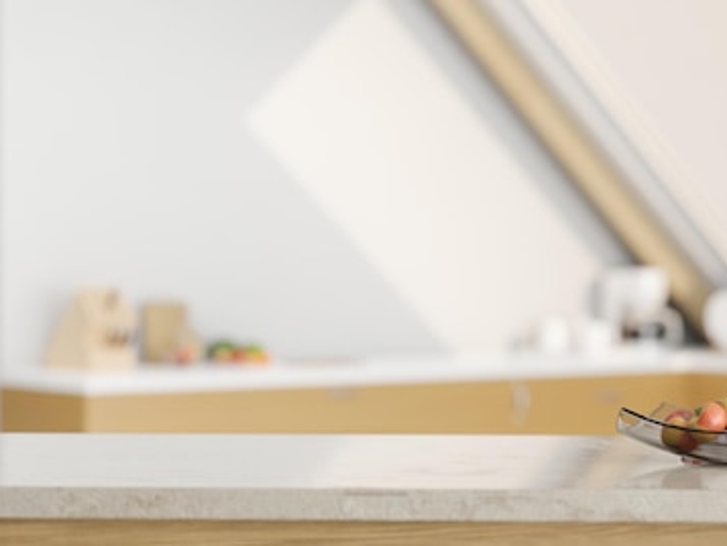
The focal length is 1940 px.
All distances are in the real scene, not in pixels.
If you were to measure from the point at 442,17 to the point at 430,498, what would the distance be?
3993 mm

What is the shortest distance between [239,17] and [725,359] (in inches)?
75.6

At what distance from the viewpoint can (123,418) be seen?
16.7 feet

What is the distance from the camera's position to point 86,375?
16.7ft

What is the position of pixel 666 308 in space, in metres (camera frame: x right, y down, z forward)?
(1.09, 0.13, 6.96)

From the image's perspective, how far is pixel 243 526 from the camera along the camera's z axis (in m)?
2.59

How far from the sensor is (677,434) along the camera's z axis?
284 cm

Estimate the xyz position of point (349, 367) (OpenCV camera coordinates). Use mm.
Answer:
(-41, 275, 5637)

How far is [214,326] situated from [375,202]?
74 centimetres

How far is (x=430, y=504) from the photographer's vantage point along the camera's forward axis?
256 cm

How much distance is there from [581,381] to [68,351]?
5.62 ft

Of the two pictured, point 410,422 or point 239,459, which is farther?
point 410,422

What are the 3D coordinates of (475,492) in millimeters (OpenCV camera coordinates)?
(148, 289, 2564)

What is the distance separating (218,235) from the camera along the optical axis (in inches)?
229

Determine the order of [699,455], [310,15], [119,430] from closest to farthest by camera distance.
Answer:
[699,455] → [119,430] → [310,15]

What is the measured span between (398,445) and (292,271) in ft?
9.60

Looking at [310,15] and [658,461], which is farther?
[310,15]

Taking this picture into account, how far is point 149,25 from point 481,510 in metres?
3.33

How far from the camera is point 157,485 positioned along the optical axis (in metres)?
2.58

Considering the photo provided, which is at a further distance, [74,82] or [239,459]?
[74,82]

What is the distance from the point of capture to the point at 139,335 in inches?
223

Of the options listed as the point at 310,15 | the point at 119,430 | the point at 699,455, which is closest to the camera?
the point at 699,455

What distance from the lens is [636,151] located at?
641cm
